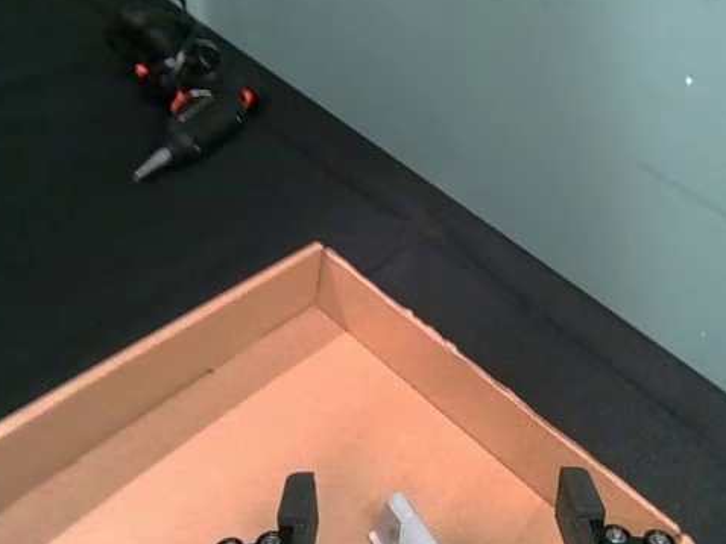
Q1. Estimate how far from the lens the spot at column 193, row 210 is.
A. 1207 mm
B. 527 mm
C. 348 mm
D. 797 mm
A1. C

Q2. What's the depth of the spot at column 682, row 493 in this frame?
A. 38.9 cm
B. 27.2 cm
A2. B

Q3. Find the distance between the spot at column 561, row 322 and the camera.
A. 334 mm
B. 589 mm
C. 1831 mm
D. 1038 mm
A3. A

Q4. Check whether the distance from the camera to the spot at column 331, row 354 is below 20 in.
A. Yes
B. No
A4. A

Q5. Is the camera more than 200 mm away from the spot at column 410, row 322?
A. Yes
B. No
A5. A

